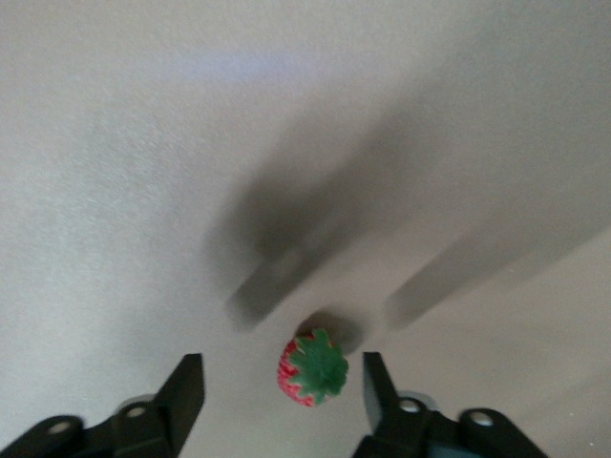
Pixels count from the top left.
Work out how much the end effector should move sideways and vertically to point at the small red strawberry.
right 1.3 centimetres / down 0.1 centimetres
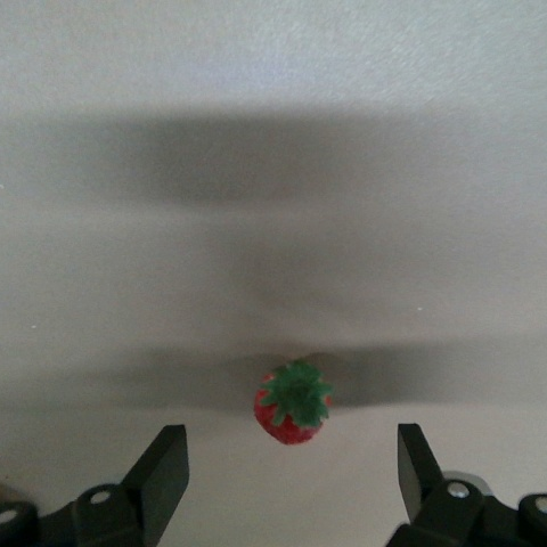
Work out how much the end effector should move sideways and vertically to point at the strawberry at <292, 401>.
left 0.1 centimetres / up 0.6 centimetres
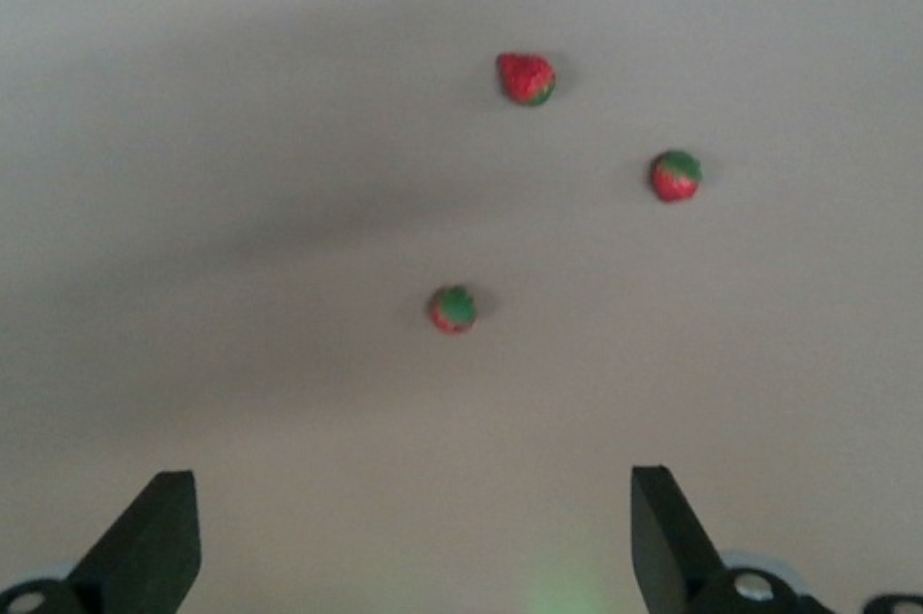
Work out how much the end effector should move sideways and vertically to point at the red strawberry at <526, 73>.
right 5.2 centimetres / up 10.9 centimetres
